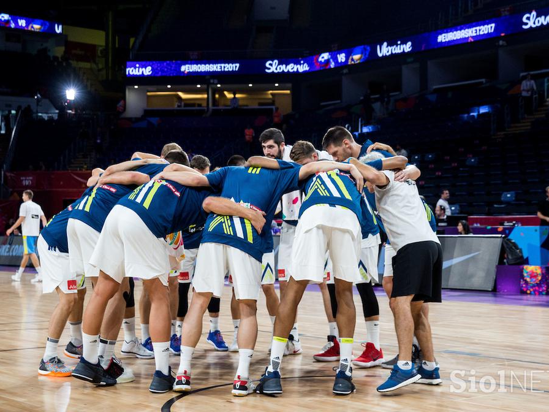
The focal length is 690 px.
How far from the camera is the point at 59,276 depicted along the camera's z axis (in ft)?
19.6

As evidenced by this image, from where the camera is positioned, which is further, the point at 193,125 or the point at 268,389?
the point at 193,125

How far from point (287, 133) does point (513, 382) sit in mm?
26827

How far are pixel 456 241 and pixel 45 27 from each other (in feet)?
123

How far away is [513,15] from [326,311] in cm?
2322

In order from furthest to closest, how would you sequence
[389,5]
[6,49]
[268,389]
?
[6,49] > [389,5] > [268,389]

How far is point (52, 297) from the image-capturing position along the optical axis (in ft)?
40.8

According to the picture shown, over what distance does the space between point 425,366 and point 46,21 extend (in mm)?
43857

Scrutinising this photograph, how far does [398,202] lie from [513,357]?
213 cm

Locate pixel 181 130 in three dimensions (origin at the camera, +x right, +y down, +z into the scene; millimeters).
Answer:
(-4649, -3735, 34273)

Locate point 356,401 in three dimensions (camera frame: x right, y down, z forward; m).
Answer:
(0.57, 1.36, 4.79)

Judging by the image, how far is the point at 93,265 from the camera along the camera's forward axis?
17.1 ft

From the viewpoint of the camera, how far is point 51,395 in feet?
16.2

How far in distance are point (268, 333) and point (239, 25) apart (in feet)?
110

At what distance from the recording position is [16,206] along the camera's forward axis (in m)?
23.3

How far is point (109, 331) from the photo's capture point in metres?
5.51

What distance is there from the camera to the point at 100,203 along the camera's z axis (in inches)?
229

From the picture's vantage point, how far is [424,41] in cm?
3007

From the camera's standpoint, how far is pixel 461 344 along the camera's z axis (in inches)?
280

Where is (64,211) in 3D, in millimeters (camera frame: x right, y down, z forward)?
(-1898, 52, 6211)

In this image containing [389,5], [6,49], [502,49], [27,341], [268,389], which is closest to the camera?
[268,389]

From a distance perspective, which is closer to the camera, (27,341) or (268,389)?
(268,389)

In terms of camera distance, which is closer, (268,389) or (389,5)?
(268,389)
